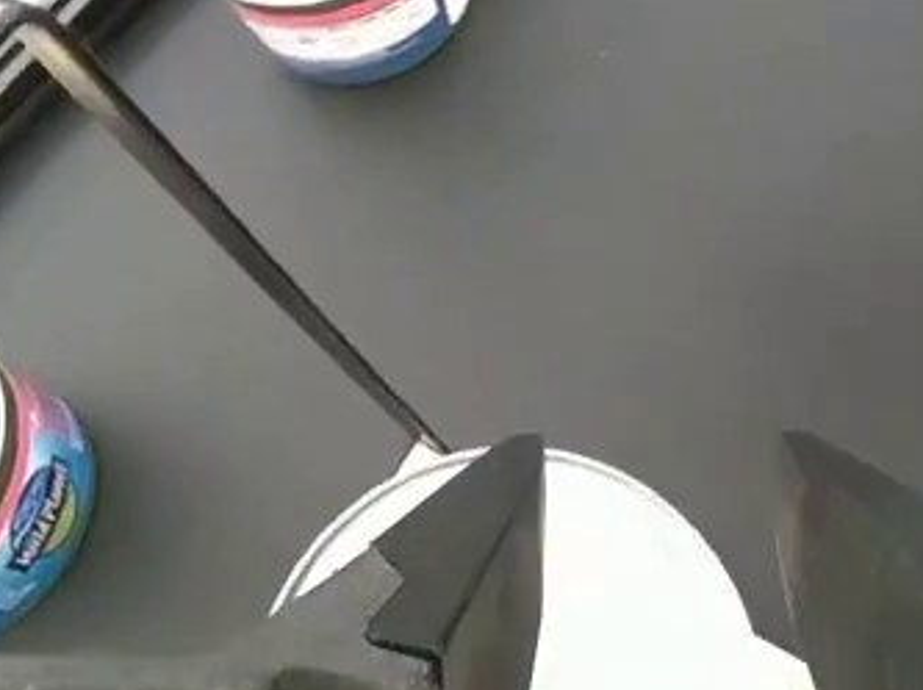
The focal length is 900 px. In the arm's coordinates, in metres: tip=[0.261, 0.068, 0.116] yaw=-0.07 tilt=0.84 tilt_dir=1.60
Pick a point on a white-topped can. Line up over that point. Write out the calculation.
White-topped can: at (602, 627)
Going straight down, the gripper lands at: (656, 539)
Offset right in the image ≈ -0.008 m
Offset up in the image ≈ -0.012 m
Image right, in the arm's axes = (cos(yaw), sin(yaw)) = (cos(-0.07), sin(-0.07)) = (0.998, -0.070)
Image up, in the arm's axes = (-sin(yaw), cos(yaw)) = (0.070, 0.998)
Move = offset right * image right + offset up * image up = -0.008 * (0.998, -0.070) + (-0.012) * (0.070, 0.998) = (-0.009, -0.011) m
Target = tip + move = (0.261, 0.068) + (-0.009, -0.011) = (0.252, 0.057) m
Distance to move = sqrt((-0.009)^2 + (-0.011)^2) = 0.014 m
Lined up before the move (within 0.02 m)? 0.014 < 0.02, so yes
